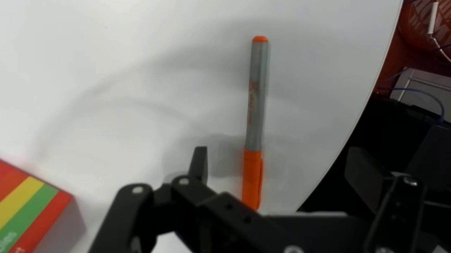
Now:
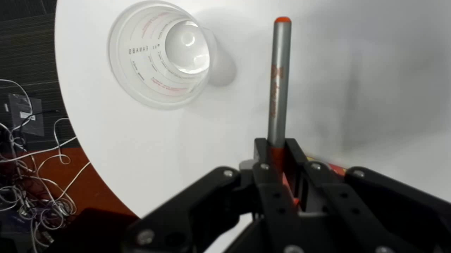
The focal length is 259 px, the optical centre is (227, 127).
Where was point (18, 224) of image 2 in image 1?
out of view
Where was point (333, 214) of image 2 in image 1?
on the gripper
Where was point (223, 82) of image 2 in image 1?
out of view
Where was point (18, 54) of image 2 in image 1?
out of view
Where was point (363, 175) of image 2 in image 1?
on the gripper
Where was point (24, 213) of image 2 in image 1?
out of view
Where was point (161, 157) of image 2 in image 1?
out of view
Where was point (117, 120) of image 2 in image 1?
out of view
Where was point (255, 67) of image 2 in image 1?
out of view
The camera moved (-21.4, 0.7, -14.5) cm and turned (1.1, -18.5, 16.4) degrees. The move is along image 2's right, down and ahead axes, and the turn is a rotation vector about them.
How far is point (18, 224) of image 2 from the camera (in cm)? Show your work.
Same point in image 1: out of view, so can't triangulate
Estimated depth ~ 177.2 cm
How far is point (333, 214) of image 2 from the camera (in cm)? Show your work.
Same point in image 1: it moves with the camera, so can't triangulate
Estimated depth ~ 9.1 cm
